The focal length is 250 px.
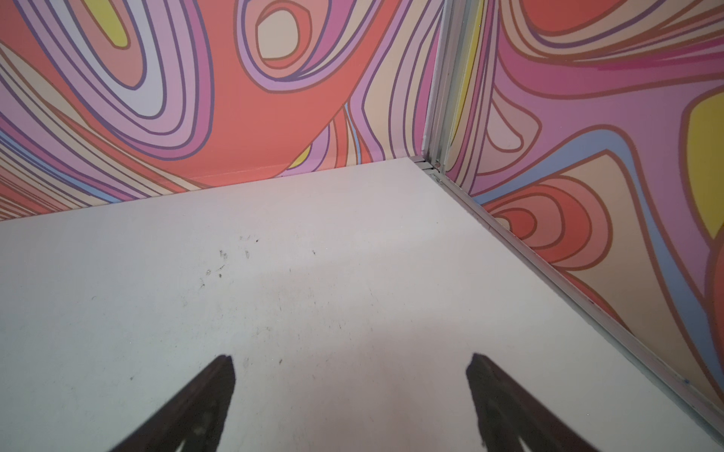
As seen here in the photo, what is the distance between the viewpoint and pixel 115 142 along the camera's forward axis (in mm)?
367

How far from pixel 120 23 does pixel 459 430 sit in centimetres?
51.1

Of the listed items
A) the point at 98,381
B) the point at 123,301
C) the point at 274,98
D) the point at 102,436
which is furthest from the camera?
the point at 274,98

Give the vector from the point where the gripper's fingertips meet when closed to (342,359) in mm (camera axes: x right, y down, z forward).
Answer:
(-2, 46, 98)

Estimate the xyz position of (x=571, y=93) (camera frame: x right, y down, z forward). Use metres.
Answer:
(0.230, -0.126, 0.260)

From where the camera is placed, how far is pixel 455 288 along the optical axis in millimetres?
239

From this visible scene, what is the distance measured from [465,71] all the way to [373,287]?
1.185ft

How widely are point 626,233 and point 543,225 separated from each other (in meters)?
0.08

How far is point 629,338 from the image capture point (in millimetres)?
239

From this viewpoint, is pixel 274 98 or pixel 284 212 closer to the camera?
pixel 284 212

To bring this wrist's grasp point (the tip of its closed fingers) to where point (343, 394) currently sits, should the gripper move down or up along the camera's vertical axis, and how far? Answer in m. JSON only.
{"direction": "down", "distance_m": 0.059}

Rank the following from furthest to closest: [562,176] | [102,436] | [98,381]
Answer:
[562,176] > [98,381] > [102,436]

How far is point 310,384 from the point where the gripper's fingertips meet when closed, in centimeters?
10.6

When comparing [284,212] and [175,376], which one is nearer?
[175,376]

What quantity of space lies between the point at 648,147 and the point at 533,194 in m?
0.11

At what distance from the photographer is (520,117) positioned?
32.1 cm

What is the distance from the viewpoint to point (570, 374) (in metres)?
0.18

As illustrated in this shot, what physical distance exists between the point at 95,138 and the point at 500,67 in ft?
1.86

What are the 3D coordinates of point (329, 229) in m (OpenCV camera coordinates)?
(-0.022, 0.006, 0.312)

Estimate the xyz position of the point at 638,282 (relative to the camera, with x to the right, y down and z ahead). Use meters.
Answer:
(0.269, 0.050, 0.234)

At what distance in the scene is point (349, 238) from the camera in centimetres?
29.8

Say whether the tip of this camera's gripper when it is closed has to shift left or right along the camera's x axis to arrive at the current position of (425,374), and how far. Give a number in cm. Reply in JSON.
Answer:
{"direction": "right", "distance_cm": 5.7}

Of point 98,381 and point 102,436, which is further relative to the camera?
point 98,381

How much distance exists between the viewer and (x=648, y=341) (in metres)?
0.23

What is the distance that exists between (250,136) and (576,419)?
0.46 metres

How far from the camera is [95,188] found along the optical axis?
391 millimetres

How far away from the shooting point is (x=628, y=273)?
240mm
